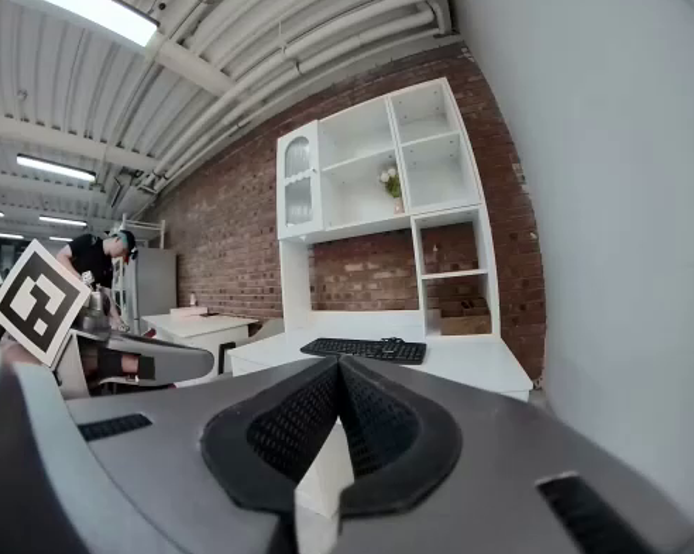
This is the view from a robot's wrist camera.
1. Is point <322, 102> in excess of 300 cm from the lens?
no
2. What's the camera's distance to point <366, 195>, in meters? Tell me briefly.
The estimated depth of point <366, 195> from the camera is 1.144 m.
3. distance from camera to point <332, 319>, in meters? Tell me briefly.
The camera sees point <332, 319> at a depth of 1.271 m.
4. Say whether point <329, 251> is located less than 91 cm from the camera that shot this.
no
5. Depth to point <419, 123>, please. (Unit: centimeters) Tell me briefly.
The distance from the camera to point <419, 123> is 99.4 cm.
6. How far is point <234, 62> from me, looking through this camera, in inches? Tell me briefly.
The estimated depth of point <234, 62> from the camera is 46.8 in.
